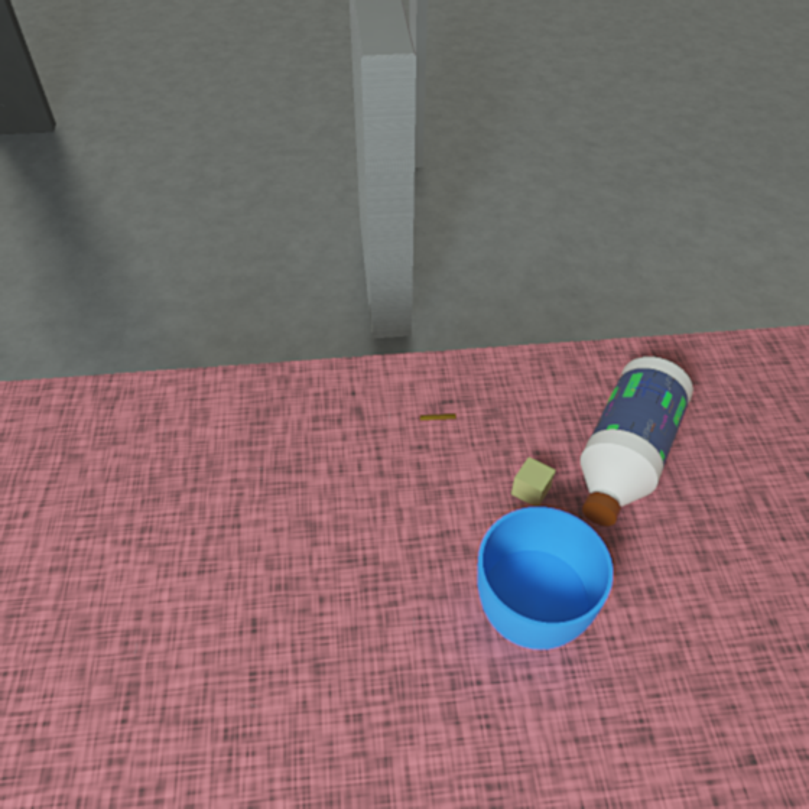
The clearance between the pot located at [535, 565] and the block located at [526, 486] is 3.9 cm.
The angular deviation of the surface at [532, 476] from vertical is 89 deg.
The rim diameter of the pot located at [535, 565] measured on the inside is 9.7 cm.
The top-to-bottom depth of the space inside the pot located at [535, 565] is 5.4 cm.
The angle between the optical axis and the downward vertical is 41 deg.
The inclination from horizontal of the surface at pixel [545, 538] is 81 deg.
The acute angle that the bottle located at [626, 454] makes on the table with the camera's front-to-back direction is 28 deg.
